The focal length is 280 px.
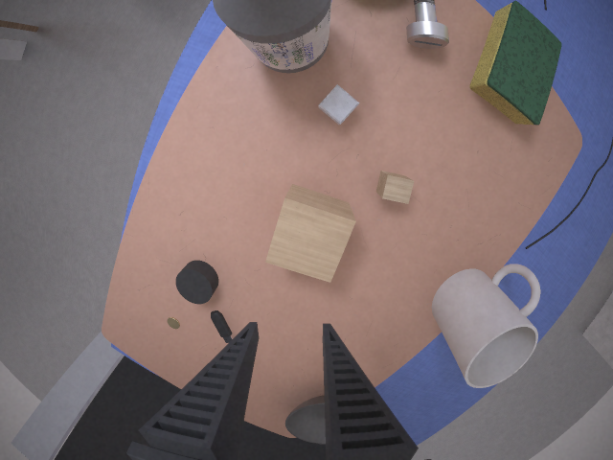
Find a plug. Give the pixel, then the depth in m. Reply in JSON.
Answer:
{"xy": [221, 326], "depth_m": 0.309}

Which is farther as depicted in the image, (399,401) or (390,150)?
(399,401)

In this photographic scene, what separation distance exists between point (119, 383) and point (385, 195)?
2.005ft

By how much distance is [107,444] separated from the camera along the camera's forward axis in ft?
0.975

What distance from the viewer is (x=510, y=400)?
131.4 centimetres

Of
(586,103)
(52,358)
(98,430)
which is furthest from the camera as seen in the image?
(52,358)

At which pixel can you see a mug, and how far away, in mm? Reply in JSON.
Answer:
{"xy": [482, 320], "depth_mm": 205}

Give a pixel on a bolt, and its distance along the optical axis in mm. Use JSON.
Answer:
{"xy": [425, 28], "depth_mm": 167}

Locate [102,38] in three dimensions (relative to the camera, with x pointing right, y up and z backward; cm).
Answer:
(-83.5, 78.1, -70.7)

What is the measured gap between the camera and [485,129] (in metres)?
0.224

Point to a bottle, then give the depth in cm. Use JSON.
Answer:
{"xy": [280, 30], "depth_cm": 11.9}

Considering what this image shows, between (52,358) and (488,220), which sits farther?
(52,358)

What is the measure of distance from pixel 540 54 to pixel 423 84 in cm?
13.3

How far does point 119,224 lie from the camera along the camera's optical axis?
98.4cm

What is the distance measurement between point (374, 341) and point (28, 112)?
5.815 feet

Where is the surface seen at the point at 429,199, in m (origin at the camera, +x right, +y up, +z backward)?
(0.122, 0.030, -0.253)

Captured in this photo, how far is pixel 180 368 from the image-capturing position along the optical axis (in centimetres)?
36.1

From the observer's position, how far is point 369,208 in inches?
10.23

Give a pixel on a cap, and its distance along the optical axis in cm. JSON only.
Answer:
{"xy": [197, 282], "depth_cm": 27.3}

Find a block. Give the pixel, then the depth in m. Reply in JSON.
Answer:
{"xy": [310, 233], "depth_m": 0.211}

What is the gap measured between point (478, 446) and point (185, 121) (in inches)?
116.06

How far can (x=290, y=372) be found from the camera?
0.344 m

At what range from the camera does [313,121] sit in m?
0.234
